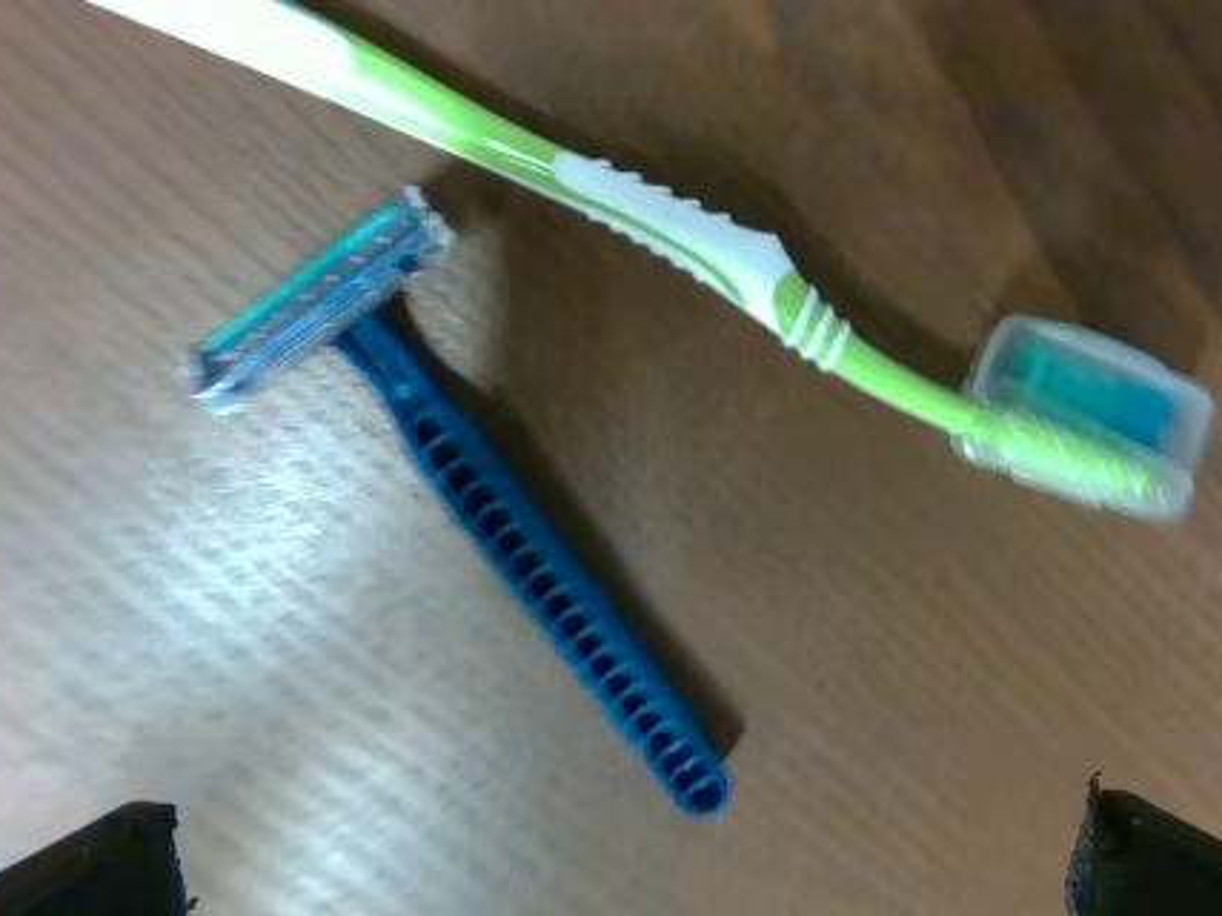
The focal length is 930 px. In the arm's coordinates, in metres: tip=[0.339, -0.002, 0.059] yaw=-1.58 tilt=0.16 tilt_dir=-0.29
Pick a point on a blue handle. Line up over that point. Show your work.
Blue handle: at (553, 585)
Going straight down, the gripper lands at: (584, 604)
Offset right in the picture ≈ -0.005 m
Offset up in the picture ≈ 0.003 m
Picture right, in the arm's axes = (cos(yaw), sin(yaw)) = (cos(-1.58), sin(-1.58)) = (-0.009, -1.000)
Picture up, in the arm's axes = (-sin(yaw), cos(yaw)) = (1.000, -0.009)
Move = offset right · picture right + offset up · picture up = -0.005 · (-0.009, -1.000) + 0.003 · (1.000, -0.009) = (0.003, 0.005) m
Target = tip + move = (0.339, -0.002) + (0.003, 0.005) = (0.342, 0.003) m
Length of the move = √(0.003² + 0.005²) = 0.006 m
Lined up already (within 0.02 m)? 0.006 < 0.02, so yes
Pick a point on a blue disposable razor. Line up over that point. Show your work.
Blue disposable razor: at (319, 313)
Going straight down, the gripper lands at: (584, 604)
Offset right in the picture ≈ -0.038 m
Offset up in the picture ≈ 0.049 m
Picture right, in the arm's axes = (cos(yaw), sin(yaw)) = (cos(-1.58), sin(-1.58)) = (-0.009, -1.000)
Picture up, in the arm's axes = (-sin(yaw), cos(yaw)) = (1.000, -0.009)
Move = offset right · picture right + offset up · picture up = -0.038 · (-0.009, -1.000) + 0.049 · (1.000, -0.009) = (0.049, 0.038) m
Target = tip + move = (0.339, -0.002) + (0.049, 0.038) = (0.388, 0.036) m
Length of the move = √(0.049² + 0.038²) = 0.062 m
Lined up already (within 0.02 m)? 0.062 ≥ 0.02, so no
